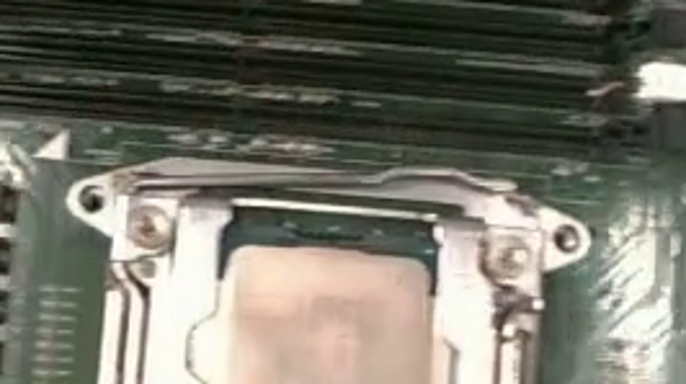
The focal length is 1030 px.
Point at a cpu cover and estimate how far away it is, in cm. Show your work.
Pixel: (150, 362)
Opposite edges: (104, 351), (534, 378)
Size in pixels = √((534 - 104)² + (378 - 351)²) = 431 px
Physical size ≈ 8.2 cm
Depth = focal length × physical size / size in pixels = 1030 × 8.2 / 431 = 19.6 cm
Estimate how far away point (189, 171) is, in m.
0.20
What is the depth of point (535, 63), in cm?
20.4
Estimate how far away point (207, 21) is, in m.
0.20
